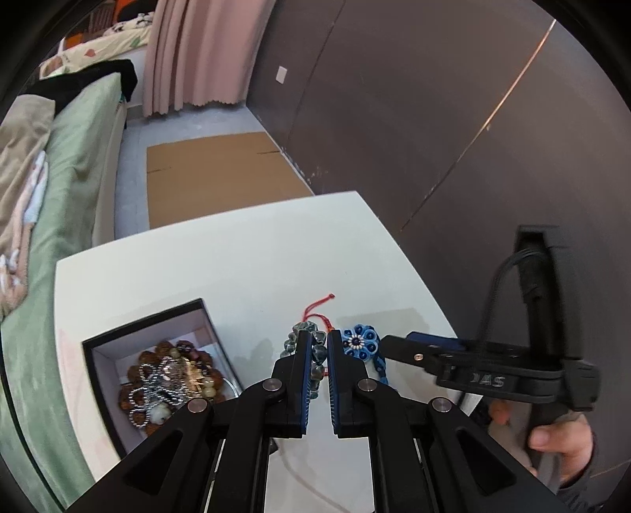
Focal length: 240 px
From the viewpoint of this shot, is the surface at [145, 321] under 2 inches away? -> no
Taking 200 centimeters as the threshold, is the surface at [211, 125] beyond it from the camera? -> no
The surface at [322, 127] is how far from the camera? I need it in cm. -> about 85.6 centimeters
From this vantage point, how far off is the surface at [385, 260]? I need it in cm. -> about 30.9 centimeters
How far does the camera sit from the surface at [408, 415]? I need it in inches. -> about 2.4 inches
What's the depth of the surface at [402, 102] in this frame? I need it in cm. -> about 55.0 centimeters
